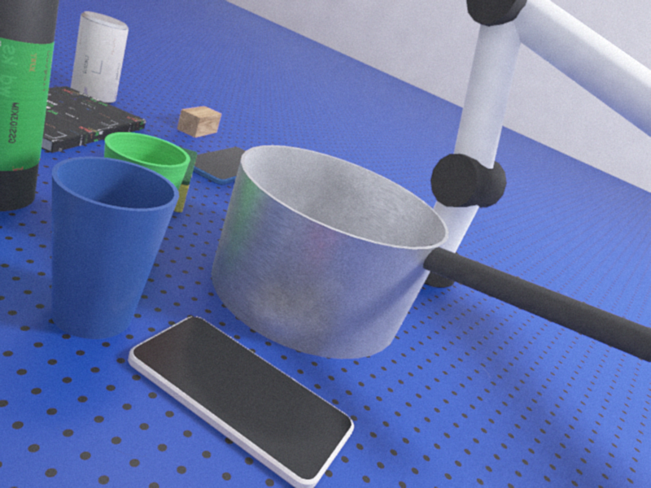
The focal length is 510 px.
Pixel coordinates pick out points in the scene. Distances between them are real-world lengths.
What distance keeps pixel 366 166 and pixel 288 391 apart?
72.2cm

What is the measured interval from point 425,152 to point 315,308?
3.440 ft

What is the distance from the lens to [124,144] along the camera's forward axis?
0.45m

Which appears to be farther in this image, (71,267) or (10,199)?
(10,199)

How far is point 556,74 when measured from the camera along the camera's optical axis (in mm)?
2607

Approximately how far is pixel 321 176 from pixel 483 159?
188 millimetres

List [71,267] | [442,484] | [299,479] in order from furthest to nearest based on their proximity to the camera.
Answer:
[442,484] → [71,267] → [299,479]

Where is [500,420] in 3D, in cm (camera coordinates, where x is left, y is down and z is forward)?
(-15.1, 15.2, 44.3)

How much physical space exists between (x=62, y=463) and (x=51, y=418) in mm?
32

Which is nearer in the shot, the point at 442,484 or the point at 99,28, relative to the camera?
the point at 442,484

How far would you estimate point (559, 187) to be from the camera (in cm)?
163.8

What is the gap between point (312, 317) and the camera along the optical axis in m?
0.41

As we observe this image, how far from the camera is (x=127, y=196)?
0.38 metres

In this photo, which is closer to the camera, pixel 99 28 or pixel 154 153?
pixel 154 153

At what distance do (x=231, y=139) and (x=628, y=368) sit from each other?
674 mm

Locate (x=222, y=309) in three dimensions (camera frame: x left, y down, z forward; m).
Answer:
(0.089, 0.057, 0.443)

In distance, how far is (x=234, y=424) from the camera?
32.6 cm

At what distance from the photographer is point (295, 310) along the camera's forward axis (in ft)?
1.35

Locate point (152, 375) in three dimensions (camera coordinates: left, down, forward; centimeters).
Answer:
(11.5, 8.7, 34.1)

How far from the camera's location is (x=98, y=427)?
300mm

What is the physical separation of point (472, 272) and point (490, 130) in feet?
0.81

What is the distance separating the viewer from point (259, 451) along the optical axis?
1.036ft

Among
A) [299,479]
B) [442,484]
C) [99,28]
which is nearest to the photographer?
[299,479]
